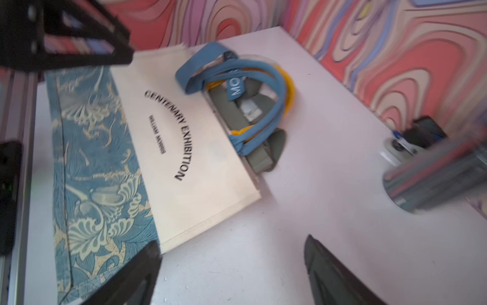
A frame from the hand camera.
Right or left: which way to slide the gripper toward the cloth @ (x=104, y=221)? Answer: left
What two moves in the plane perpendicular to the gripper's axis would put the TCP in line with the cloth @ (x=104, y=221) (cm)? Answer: 16.8 centimetres to the left; 8.2 centimetres down
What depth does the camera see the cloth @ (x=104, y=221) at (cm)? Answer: roughly 21.6 centimetres
